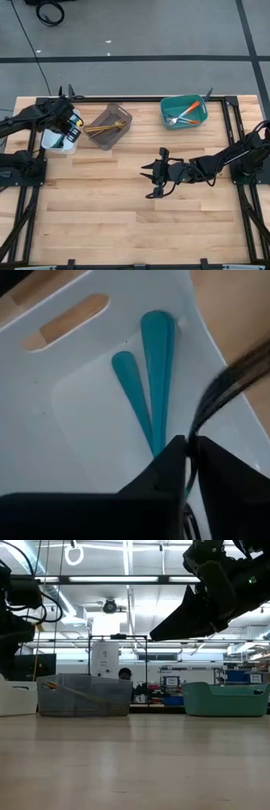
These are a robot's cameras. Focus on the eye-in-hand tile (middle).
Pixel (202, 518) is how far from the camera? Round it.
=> 18 centimetres or so.
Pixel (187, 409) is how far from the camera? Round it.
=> 18 centimetres or so.
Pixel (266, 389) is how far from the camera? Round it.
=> 17 centimetres or so.
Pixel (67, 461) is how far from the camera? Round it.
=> 20 centimetres or so.
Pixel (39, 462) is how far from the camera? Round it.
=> 17 centimetres or so.
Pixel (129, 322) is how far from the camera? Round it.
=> 18 centimetres or so.
